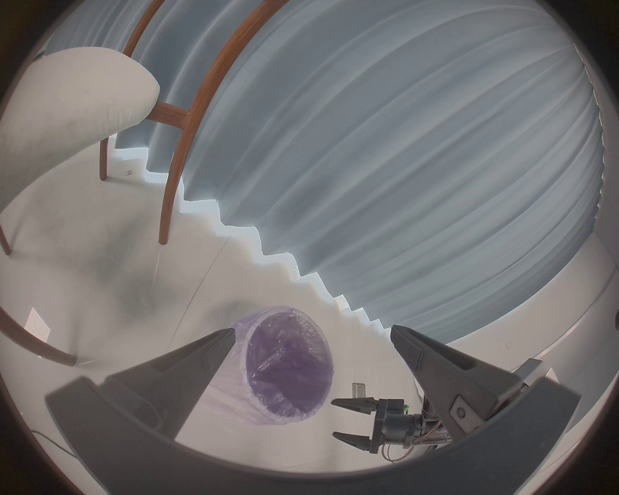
* **the spot at (302, 335) distance from lens:** 14.4 in
* **the spot at (215, 285) distance from lens:** 19.1 in
* **the spot at (207, 256) distance from lens:** 20.1 in
